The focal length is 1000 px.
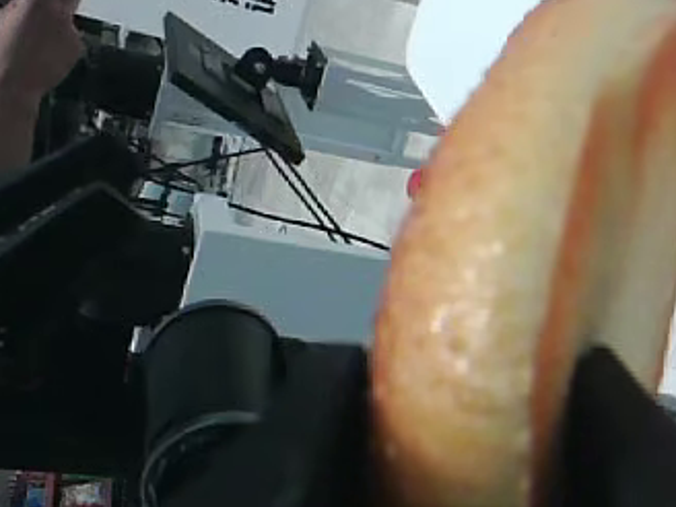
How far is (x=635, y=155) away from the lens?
11.4 cm

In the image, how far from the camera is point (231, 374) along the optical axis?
44.4 cm

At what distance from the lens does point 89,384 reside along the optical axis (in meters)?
1.044

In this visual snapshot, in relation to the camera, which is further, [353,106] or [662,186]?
[353,106]

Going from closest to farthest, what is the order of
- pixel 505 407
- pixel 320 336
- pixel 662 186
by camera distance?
1. pixel 505 407
2. pixel 662 186
3. pixel 320 336

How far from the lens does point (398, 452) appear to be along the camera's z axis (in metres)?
0.098

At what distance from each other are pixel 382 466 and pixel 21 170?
0.339m

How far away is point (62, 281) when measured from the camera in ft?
1.276

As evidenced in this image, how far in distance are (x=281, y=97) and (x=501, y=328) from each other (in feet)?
3.995

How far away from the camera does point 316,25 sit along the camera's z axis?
317.6 cm

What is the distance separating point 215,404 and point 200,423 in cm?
1.3

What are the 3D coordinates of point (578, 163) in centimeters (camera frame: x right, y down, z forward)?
(2.3, -0.9, 9.6)

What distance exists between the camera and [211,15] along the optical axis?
298.0 centimetres

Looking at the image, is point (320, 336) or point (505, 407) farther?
point (320, 336)

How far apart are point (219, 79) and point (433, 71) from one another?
60.5 cm

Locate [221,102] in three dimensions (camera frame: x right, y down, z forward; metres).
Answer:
(-0.133, -0.175, 1.175)

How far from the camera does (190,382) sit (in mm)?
442

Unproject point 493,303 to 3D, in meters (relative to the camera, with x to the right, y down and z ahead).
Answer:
(0.014, 0.005, 0.092)

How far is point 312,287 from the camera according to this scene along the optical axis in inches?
39.39

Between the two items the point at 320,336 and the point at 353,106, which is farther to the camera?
the point at 353,106

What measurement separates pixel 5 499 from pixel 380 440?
13.692 feet

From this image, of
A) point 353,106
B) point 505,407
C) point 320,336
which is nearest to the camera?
point 505,407
